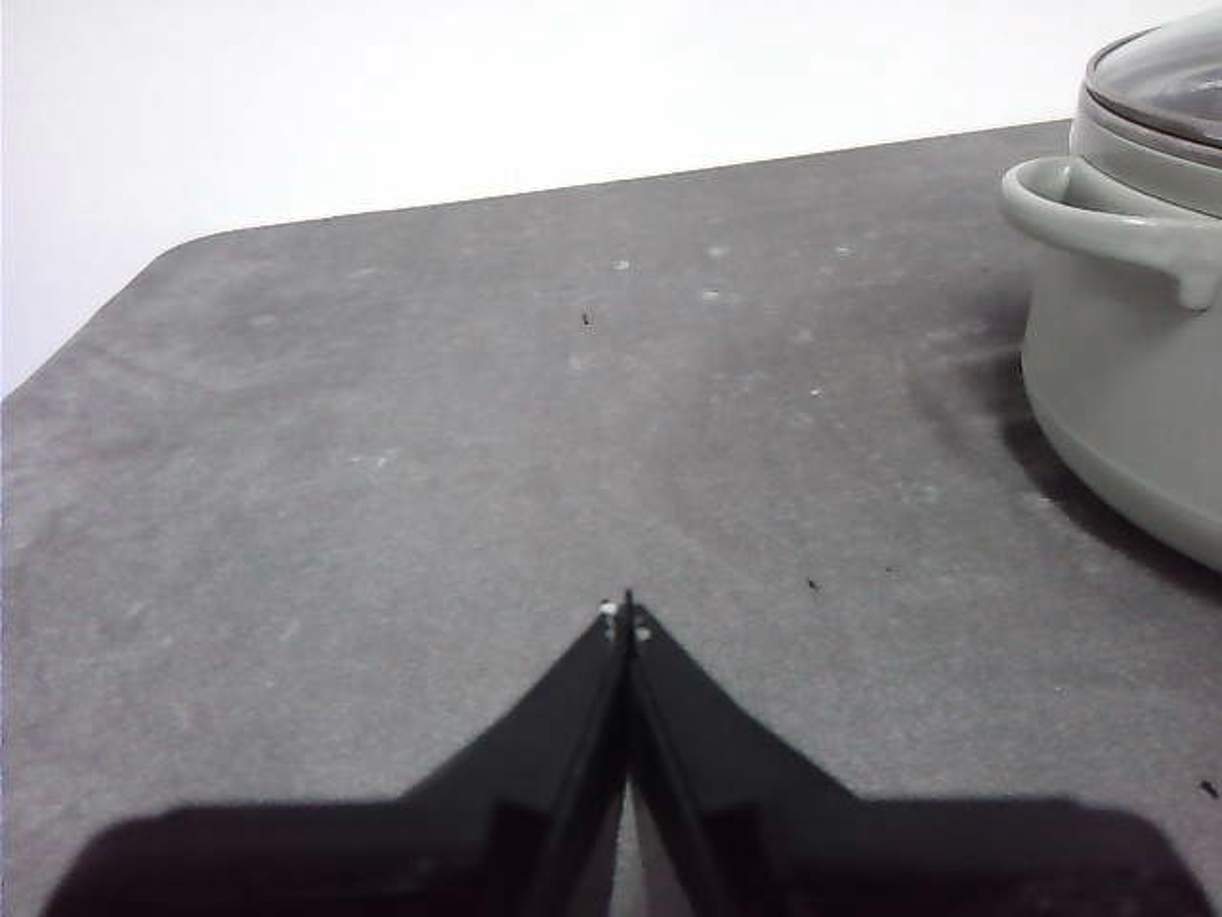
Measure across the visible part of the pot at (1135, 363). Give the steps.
Actual size ≈ 16.9 cm
Opposite edges: (1111, 44), (1111, 507)
Apparent size = 507 - 44 = 463 px
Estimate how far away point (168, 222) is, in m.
0.751
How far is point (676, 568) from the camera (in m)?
0.329
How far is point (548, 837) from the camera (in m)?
0.073
